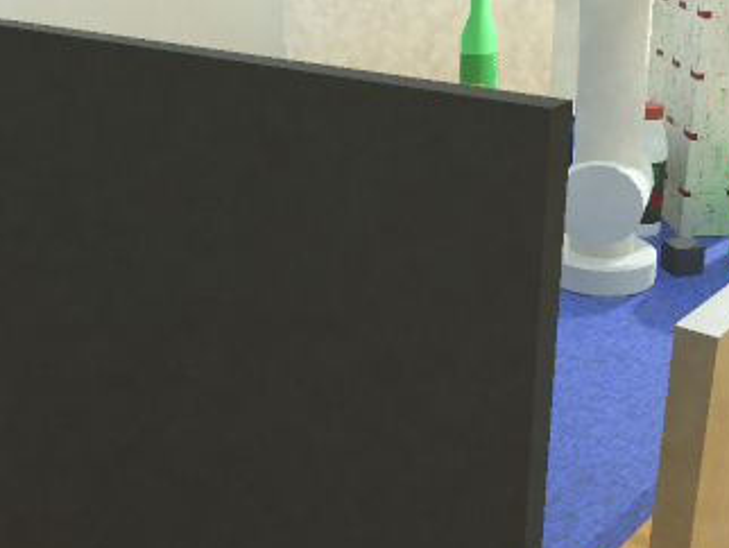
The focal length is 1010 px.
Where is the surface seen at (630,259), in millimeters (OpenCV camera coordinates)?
(267, -15, 1056)

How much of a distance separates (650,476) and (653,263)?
1.134 ft

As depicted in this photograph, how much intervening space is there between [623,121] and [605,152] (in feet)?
0.11

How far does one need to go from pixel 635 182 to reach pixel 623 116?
0.06 m

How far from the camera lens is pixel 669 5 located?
4.031ft

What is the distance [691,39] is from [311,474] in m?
0.72

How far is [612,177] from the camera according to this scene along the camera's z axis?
3.308ft

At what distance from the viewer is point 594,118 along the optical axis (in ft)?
3.31

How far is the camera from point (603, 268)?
1039 mm

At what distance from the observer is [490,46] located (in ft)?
5.41

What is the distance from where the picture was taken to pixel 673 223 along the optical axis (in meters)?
1.23

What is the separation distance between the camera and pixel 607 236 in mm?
1032

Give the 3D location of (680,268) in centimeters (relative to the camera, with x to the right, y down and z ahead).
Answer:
(32.8, -0.6, 109.8)

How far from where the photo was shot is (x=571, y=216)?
1.04m
